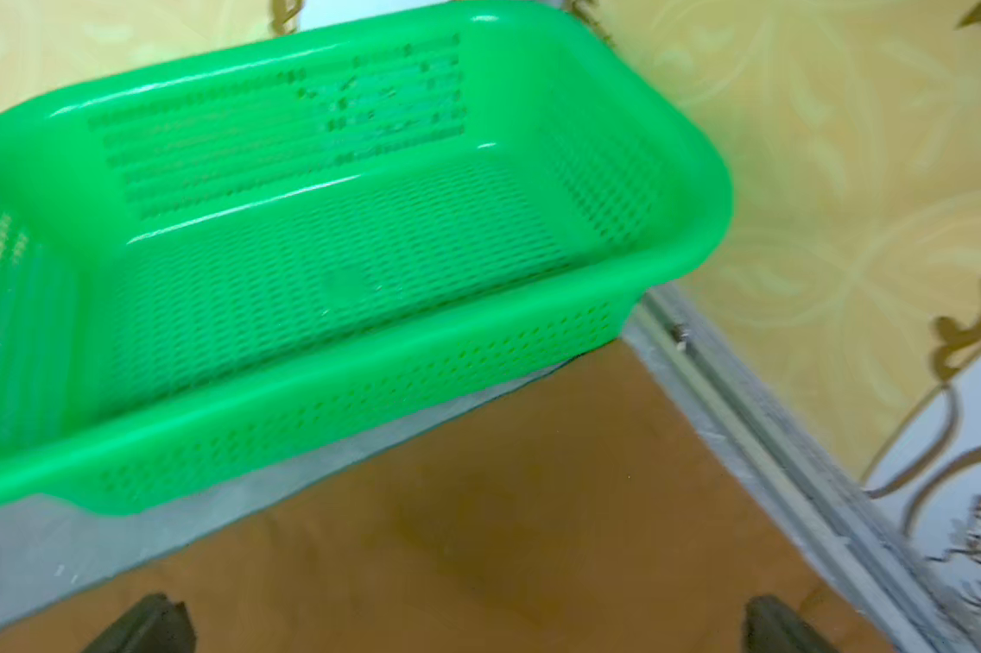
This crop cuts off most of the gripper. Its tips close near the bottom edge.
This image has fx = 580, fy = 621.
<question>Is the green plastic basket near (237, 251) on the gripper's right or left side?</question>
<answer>left</answer>
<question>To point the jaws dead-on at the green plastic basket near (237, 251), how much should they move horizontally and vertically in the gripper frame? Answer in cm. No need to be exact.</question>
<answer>14 cm left, 7 cm down</answer>
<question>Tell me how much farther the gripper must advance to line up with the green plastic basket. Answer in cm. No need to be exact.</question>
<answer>31 cm</answer>
